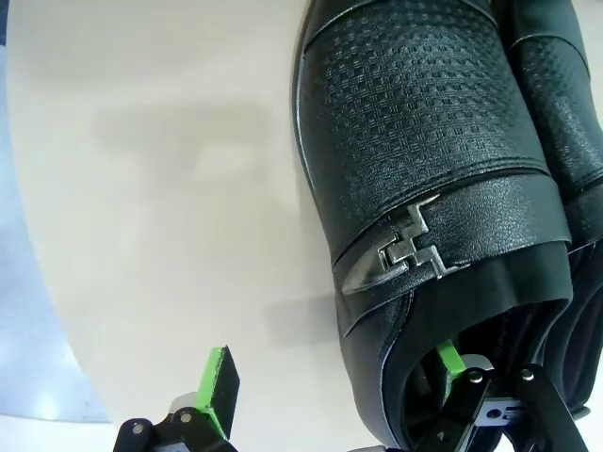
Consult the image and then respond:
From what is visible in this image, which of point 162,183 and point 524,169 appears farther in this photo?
point 162,183

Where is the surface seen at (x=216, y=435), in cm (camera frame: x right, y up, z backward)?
(-2.7, -5.6, -8.7)

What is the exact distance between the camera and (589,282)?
0.363ft

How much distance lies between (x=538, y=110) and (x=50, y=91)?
0.225 m

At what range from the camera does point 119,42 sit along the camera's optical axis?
0.374 ft

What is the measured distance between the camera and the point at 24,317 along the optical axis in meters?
0.940

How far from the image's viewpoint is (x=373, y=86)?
106mm

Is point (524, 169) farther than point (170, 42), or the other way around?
point (170, 42)

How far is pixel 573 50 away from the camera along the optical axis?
11.9 cm

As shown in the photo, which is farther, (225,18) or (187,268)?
(187,268)

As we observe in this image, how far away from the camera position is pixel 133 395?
17.7cm

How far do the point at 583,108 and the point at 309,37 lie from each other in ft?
0.442

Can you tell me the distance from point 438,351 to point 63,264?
174mm

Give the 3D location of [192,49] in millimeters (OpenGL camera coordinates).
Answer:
(-50, 83, -124)

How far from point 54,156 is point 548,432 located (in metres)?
0.210

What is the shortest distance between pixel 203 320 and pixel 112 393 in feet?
0.281

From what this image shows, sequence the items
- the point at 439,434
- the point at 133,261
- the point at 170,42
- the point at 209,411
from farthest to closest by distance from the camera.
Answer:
the point at 133,261
the point at 170,42
the point at 209,411
the point at 439,434

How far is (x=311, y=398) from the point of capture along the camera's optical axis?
0.207 m

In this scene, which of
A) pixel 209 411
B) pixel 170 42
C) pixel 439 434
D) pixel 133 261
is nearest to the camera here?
pixel 439 434

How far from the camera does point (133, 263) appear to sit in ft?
0.494

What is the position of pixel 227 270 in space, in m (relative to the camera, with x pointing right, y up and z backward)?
(-0.040, -0.013, -0.163)

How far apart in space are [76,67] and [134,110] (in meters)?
0.038

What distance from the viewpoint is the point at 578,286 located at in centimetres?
11.4
